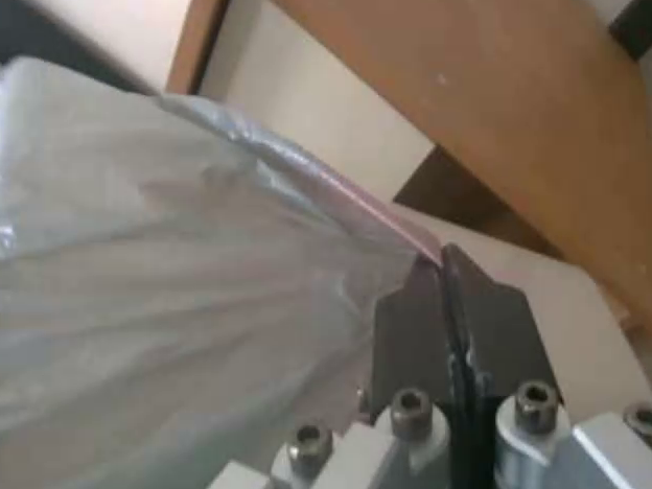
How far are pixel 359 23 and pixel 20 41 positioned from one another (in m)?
0.64

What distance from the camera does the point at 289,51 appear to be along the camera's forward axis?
0.34m

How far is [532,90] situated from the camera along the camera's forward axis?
16.63 inches

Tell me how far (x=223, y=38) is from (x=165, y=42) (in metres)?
0.47

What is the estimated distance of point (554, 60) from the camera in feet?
1.54

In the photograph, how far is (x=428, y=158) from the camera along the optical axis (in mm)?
359

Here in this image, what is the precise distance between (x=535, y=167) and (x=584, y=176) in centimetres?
7.1

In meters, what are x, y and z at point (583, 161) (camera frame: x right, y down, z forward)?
(0.227, -0.055, 0.423)

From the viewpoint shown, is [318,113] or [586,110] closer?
[318,113]

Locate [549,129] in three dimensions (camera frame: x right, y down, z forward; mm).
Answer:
(189, -74, 412)

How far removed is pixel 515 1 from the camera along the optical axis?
1.547 feet

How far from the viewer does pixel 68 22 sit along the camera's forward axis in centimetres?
79.0

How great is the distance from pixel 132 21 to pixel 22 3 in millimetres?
151

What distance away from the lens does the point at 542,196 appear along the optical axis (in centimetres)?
36.6

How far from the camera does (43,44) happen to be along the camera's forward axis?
30.87 inches

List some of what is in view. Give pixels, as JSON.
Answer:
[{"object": "bag", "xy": [133, 333]}]

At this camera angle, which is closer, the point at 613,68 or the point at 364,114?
the point at 364,114

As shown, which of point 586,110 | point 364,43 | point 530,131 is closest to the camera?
point 364,43
